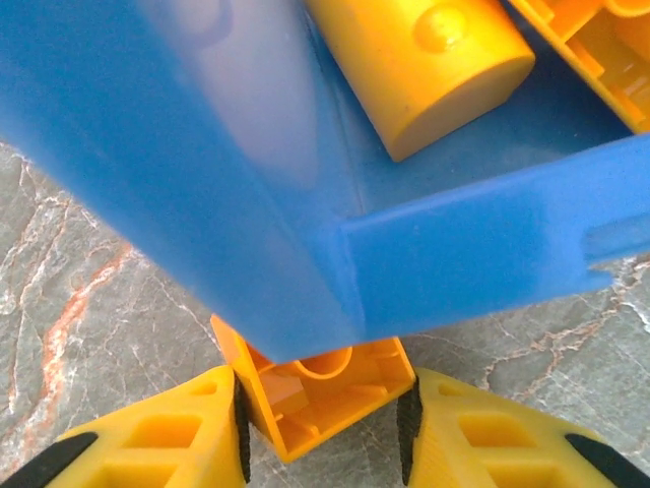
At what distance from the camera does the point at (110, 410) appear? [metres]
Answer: Approx. 0.114 metres
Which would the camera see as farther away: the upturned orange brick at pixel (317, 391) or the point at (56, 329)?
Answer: The point at (56, 329)
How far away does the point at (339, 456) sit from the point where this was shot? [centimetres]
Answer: Approx. 10.2 centimetres
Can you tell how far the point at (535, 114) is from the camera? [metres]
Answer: Approx. 0.097 metres
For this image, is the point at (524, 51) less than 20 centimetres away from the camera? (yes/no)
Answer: Yes
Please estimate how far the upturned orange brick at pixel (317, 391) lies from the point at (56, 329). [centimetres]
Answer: Approx. 8.5 centimetres
